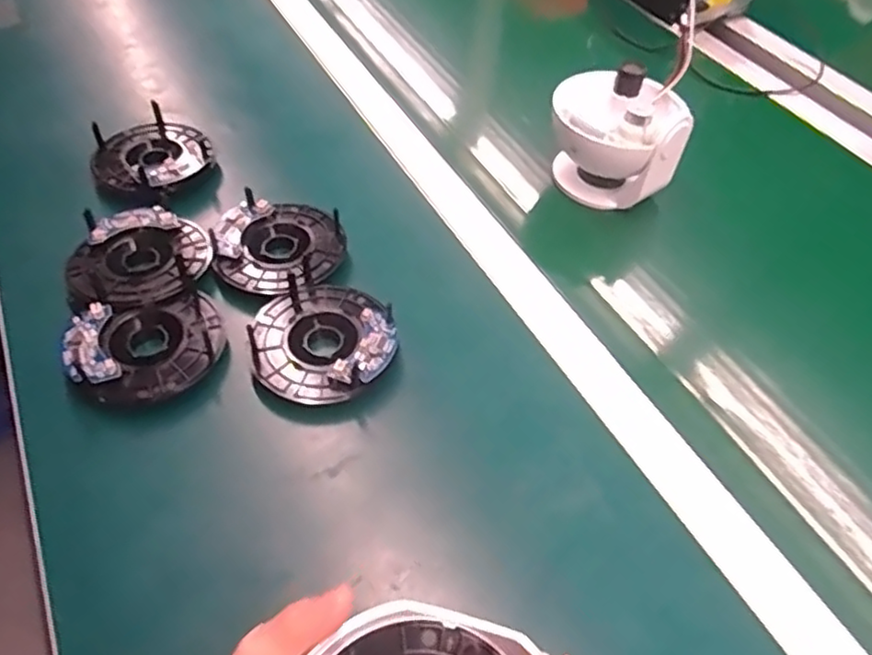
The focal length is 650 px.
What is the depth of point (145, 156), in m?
0.553
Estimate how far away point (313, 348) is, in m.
0.440
